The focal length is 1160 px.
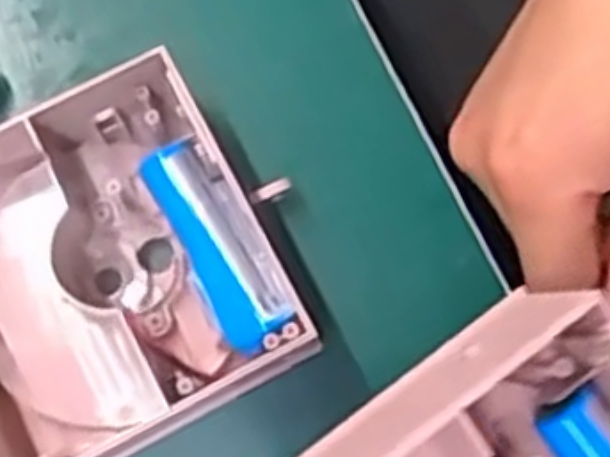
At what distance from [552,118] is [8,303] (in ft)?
0.59

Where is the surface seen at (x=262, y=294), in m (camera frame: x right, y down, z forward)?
(-0.013, 0.020, 0.359)

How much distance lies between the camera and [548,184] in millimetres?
308

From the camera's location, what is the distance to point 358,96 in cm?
39.9

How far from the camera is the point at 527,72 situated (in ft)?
1.03

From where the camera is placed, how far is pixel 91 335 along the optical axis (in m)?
0.38

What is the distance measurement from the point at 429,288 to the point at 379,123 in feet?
0.20

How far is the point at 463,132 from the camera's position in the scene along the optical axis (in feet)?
1.10

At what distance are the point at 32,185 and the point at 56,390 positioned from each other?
66 mm

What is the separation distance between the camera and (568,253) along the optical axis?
321 millimetres

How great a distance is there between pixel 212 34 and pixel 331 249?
86 millimetres

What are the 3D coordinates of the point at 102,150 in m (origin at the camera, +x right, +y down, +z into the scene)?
(-0.066, -0.026, 0.382)

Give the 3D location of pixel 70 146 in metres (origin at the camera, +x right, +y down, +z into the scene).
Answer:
(-0.078, -0.027, 0.386)

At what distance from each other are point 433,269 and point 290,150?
63 millimetres

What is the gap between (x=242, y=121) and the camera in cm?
39.8

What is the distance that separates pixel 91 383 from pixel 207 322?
0.134ft

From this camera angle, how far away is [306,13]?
0.40m

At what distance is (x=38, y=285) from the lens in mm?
377
